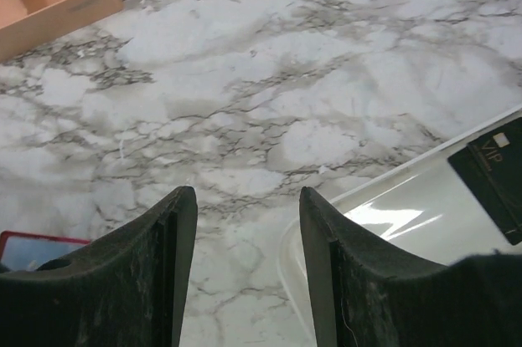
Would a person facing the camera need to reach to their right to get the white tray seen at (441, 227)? no
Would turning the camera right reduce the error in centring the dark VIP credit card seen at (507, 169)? yes
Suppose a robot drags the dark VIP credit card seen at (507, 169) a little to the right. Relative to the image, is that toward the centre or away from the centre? away from the centre
